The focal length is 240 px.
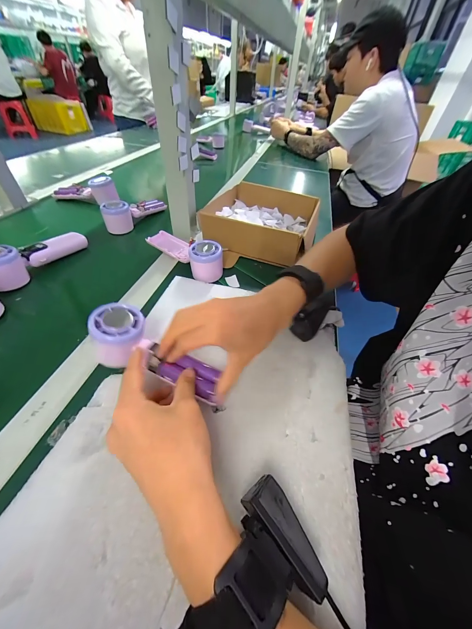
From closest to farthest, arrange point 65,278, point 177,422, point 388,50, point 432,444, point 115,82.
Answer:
point 177,422
point 432,444
point 65,278
point 388,50
point 115,82

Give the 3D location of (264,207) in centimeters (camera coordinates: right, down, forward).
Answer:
(7.1, -26.3, 58.0)

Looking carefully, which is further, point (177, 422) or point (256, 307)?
point (256, 307)

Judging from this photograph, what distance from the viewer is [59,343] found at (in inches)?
18.72

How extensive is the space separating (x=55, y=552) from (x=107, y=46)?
167.1 centimetres

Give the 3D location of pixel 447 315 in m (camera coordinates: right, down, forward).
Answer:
(0.185, 0.000, 0.208)

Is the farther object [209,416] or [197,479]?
[209,416]

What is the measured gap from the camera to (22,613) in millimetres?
172

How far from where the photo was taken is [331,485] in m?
0.228

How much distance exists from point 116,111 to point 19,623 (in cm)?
188.1

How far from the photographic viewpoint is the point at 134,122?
4.358 ft

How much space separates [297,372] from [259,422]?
7.8 centimetres

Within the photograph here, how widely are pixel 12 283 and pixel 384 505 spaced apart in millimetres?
562

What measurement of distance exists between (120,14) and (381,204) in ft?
5.096

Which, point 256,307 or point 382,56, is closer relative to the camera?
point 256,307

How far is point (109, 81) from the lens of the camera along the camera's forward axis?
122.4cm

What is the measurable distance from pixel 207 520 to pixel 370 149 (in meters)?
1.356

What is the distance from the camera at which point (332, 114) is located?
176.2 centimetres

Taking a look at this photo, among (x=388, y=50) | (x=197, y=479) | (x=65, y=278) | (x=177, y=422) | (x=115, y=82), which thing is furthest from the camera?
(x=115, y=82)

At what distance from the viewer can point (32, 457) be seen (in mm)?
240

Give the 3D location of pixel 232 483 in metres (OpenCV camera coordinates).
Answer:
(-0.002, 0.152, 0.226)

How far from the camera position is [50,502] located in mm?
209

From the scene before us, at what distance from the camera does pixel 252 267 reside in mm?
469
